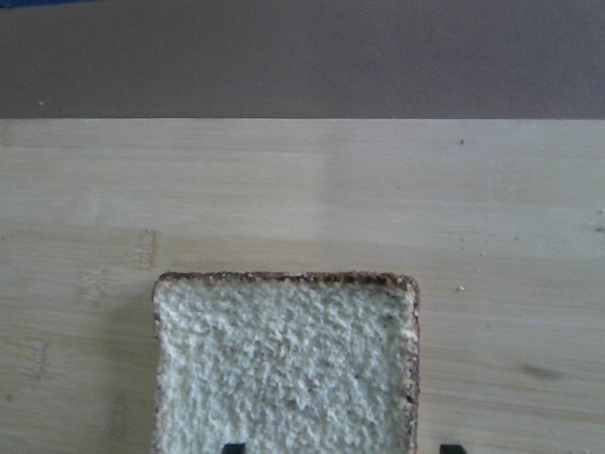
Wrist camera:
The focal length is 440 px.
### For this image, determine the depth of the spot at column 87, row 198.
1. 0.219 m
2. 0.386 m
1.

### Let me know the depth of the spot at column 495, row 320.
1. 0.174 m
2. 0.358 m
1.

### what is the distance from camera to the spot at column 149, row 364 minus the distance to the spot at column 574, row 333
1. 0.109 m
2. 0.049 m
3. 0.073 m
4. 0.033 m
4.

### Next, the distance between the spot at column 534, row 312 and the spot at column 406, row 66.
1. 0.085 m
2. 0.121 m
2.

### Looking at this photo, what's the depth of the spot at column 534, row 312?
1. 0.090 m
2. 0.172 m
2.

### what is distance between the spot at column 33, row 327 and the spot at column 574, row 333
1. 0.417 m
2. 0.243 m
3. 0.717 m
2.

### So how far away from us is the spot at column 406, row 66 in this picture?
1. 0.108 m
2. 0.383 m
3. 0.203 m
3.

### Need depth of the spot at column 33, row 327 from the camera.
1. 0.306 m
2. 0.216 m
2.

